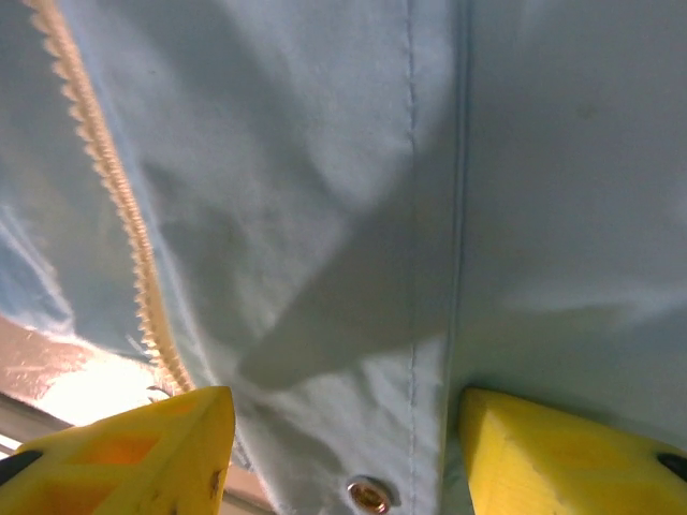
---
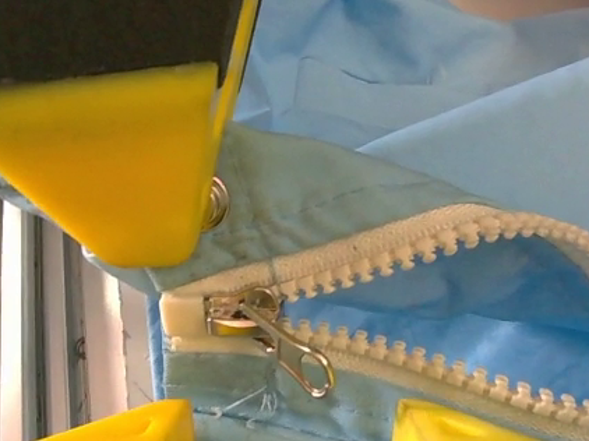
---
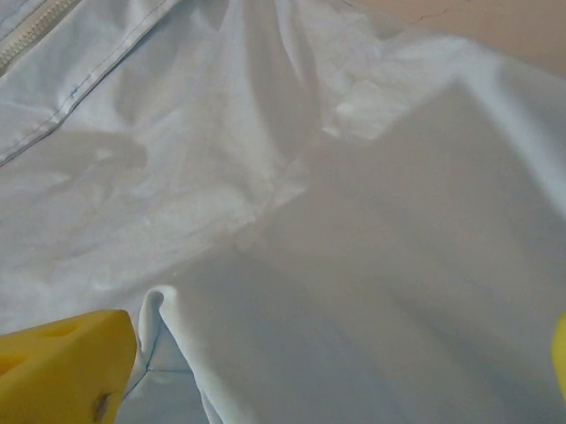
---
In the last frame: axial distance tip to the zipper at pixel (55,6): 0.217 metres
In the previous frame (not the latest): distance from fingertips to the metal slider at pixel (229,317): 0.022 metres
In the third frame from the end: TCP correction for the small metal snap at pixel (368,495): 0.005 metres right, 0.027 metres down
